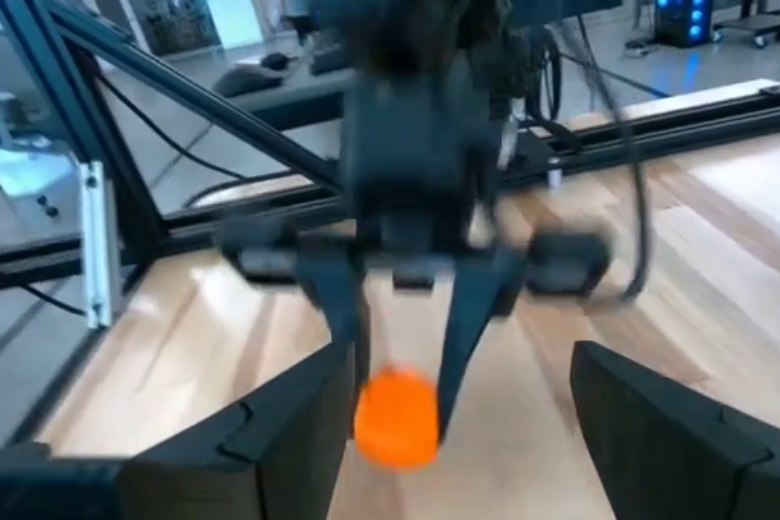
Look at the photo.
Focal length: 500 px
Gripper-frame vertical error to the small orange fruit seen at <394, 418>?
6.4 centimetres down
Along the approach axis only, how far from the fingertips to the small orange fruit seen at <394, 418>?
~6.5 centimetres
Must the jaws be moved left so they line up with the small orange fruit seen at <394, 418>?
yes
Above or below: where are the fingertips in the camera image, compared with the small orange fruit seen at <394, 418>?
above
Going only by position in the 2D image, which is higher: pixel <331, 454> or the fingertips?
the fingertips
